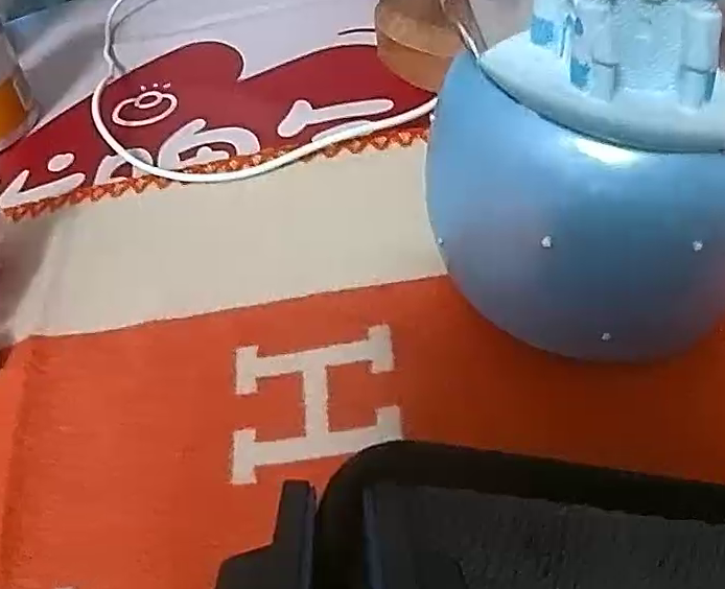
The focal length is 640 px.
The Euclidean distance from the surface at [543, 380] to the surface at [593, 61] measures 8.7 centimeters.
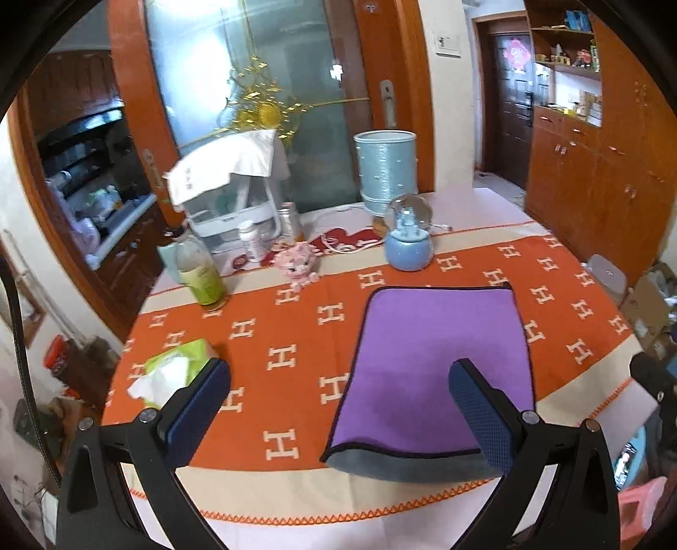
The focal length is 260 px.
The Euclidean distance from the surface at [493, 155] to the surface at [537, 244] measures 305.9 centimeters.
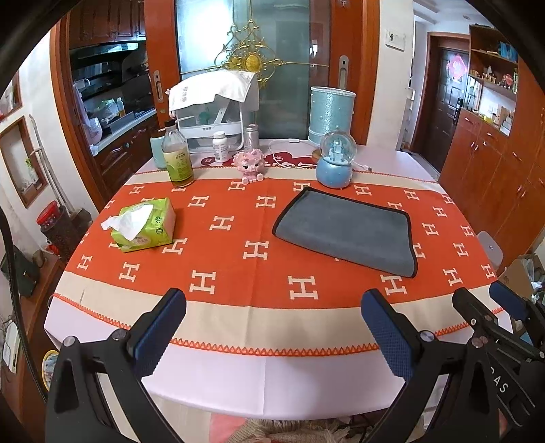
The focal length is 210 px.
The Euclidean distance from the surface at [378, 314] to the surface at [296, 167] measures 58.4 centimeters.
